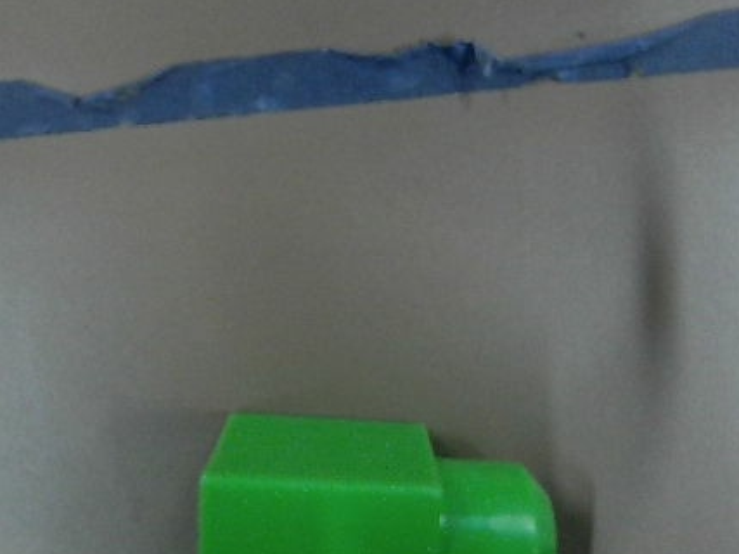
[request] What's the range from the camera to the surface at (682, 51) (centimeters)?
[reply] That's 14.2cm.
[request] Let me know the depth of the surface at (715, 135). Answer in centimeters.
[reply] About 14.5cm from the camera.
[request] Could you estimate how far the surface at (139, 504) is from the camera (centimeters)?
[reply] 15.5cm, roughly.
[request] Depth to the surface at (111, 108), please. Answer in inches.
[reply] About 5.6in from the camera.
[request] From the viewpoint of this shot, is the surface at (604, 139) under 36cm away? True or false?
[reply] true
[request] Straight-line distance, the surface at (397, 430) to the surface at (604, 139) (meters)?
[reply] Roughly 0.065m in a straight line.
